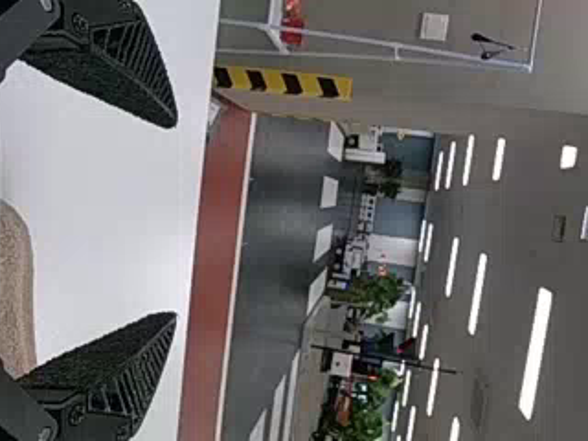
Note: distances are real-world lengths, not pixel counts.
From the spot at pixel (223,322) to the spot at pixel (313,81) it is 6.5 feet.
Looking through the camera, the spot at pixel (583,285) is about 9.8 feet away.
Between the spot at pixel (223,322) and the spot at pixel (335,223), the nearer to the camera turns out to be the spot at pixel (223,322).
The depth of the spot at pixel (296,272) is 18.1 feet.
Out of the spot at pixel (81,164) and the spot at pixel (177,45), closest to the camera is the spot at pixel (81,164).
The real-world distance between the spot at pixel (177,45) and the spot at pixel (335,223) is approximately 27.9 feet.
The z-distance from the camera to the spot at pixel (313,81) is 6.6 feet.
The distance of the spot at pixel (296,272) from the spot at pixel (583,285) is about 11.2 feet.
